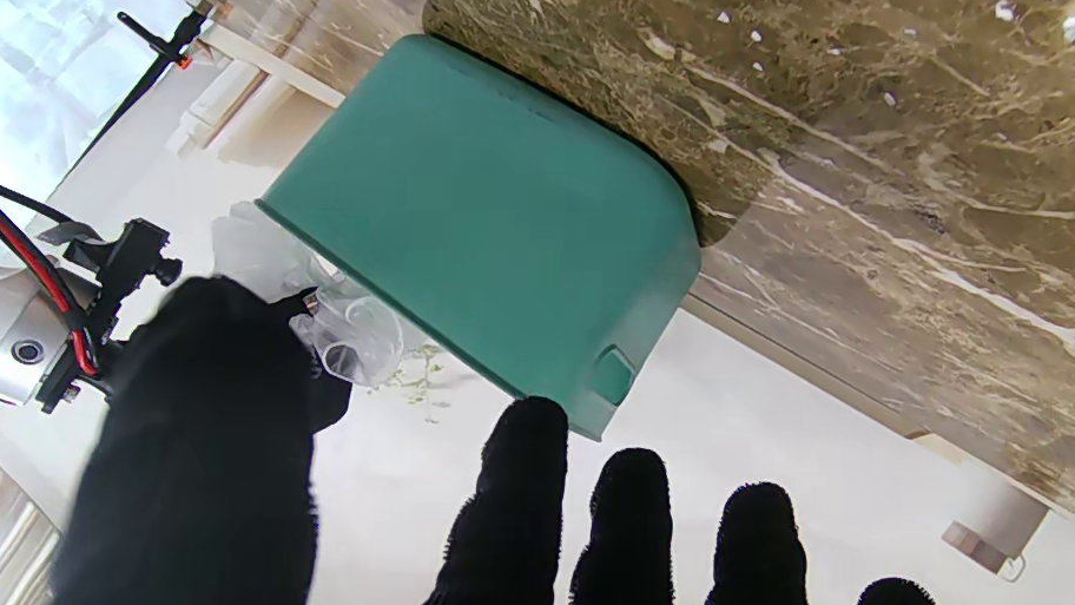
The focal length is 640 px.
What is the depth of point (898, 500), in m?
0.56
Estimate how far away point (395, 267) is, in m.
0.35
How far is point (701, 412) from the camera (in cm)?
63.6
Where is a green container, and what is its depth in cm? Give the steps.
Pixel: (467, 194)
Edge pixels: (423, 328), (575, 111)
Size in pixels = sqrt((575 - 423)^2 + (328 - 111)^2) = 265 px
True size: about 14.4 cm
Depth = focal length * true size / size in pixels = 640 * 14.4 / 265 = 34.8 cm
